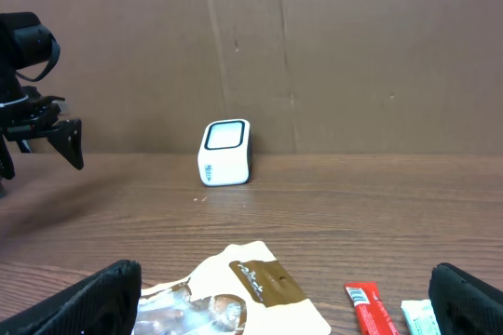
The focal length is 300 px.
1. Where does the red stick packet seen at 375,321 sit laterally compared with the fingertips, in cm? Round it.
Should be 8 cm to the right.
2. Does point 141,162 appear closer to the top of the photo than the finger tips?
Yes.
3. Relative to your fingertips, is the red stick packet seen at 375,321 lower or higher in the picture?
In the picture, the red stick packet seen at 375,321 appears lower than the fingertips.
